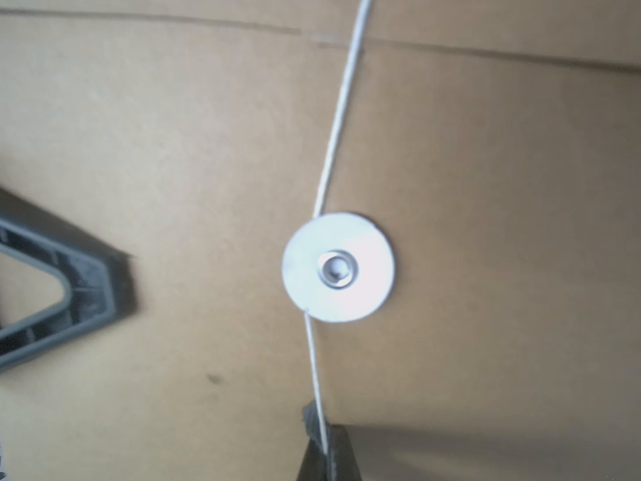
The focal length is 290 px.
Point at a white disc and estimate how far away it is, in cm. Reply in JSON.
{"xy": [339, 255], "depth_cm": 7.7}
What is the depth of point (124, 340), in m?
0.103
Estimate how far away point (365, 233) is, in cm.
7.4
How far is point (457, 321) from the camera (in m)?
0.080
